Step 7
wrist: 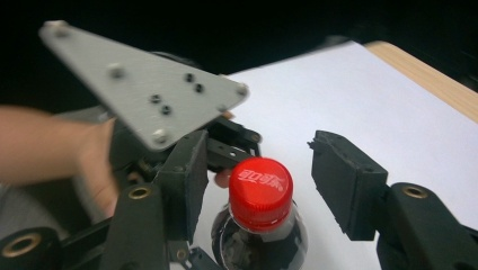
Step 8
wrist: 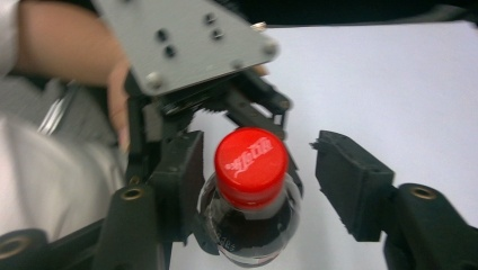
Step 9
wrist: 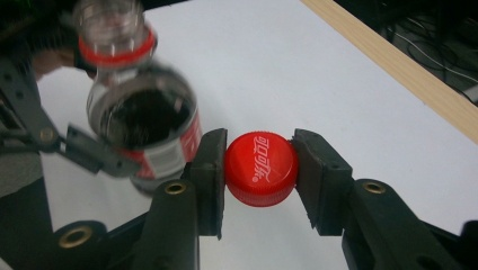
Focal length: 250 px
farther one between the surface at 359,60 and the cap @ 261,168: The surface at 359,60
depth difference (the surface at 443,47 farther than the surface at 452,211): 107.4cm
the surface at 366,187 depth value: 7.2cm
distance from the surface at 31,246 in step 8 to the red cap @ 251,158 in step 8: 7.0cm
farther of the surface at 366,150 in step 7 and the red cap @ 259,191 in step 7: The surface at 366,150 in step 7
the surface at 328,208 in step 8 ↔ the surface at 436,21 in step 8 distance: 43.3cm
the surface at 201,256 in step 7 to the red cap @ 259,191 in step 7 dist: 8.8cm
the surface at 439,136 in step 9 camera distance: 32.4cm
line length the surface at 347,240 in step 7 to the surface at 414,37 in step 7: 144.3cm
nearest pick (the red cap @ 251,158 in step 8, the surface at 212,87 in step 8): The red cap @ 251,158 in step 8
